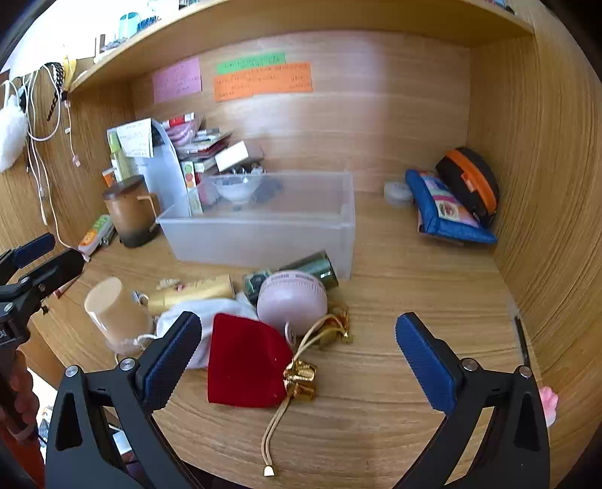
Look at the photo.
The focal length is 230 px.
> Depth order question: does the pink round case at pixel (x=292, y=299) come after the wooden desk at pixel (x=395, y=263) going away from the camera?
Nope.
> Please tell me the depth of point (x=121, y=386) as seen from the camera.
48 mm or so.
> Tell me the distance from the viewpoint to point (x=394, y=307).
Estimated at 230 mm.
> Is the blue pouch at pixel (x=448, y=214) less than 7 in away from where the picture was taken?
Nope.
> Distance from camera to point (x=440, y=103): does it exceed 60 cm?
Nope.
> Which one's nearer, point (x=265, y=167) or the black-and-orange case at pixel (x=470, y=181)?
Pretty sure it's the black-and-orange case at pixel (x=470, y=181).
